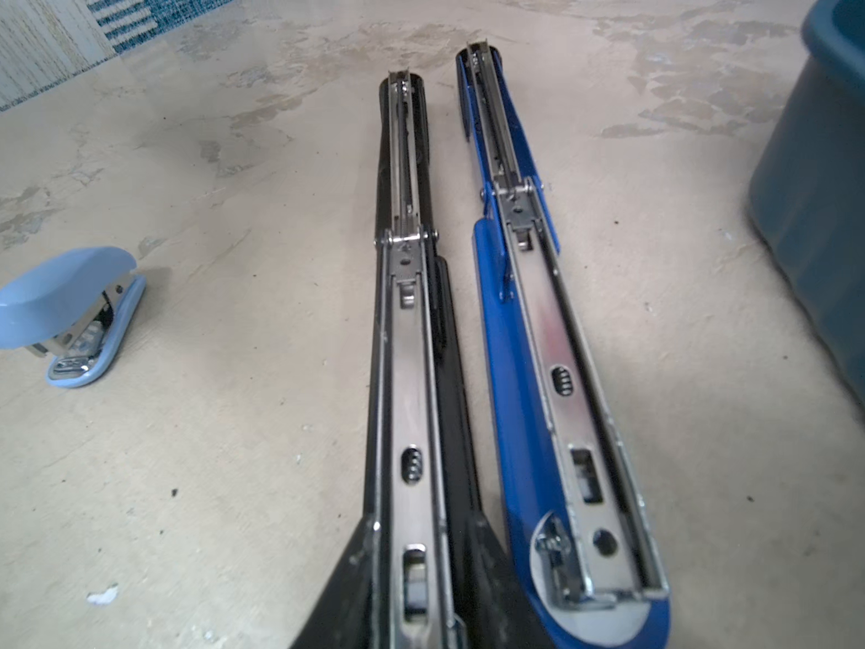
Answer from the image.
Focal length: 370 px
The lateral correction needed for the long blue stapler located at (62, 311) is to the left.
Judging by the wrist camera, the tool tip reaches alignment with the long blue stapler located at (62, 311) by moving up.
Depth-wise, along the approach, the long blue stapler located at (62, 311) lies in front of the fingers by 76 millimeters.
